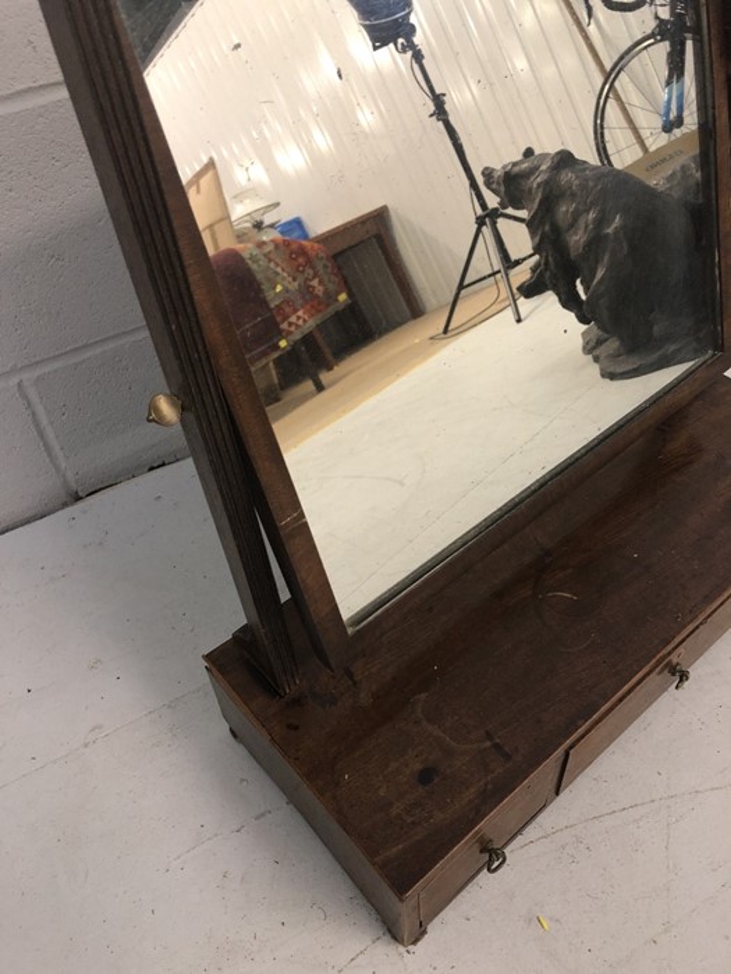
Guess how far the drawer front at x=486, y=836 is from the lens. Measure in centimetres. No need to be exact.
61 centimetres.
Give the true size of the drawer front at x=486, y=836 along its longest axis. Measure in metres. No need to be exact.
Best guess, 0.13 metres.
